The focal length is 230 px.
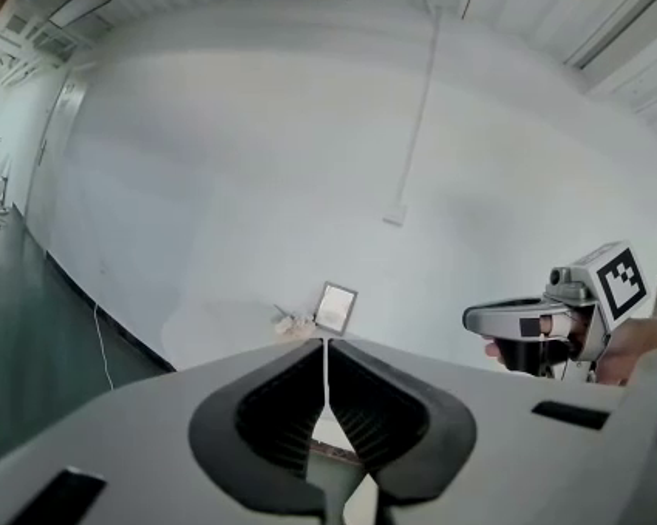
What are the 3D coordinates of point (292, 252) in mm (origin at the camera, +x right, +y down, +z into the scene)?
(-169, -46, 1102)

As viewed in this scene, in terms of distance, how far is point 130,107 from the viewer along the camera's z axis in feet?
3.969

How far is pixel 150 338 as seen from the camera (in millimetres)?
1322

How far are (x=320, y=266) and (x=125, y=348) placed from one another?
59.82 inches

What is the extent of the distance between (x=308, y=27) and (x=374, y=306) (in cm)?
162.0

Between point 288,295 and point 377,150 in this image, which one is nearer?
point 377,150

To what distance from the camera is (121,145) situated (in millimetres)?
1247

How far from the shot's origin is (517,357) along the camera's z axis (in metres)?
0.215

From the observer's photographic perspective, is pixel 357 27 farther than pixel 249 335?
Yes

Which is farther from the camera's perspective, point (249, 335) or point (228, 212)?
point (228, 212)

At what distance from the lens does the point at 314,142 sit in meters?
1.032

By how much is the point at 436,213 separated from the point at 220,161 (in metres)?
1.140

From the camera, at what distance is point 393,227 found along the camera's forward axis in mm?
1017

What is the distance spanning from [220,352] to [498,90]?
168.5cm

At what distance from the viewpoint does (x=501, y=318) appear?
8.03 inches

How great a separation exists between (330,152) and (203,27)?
149.5 centimetres

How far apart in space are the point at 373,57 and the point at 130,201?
5.767 feet

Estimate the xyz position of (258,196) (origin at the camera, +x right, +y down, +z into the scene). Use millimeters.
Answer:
(-349, -322, 1104)

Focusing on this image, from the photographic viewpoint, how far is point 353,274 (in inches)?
42.02

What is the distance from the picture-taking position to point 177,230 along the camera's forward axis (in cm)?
120.6

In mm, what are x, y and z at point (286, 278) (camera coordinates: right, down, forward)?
(-200, 80, 1120)
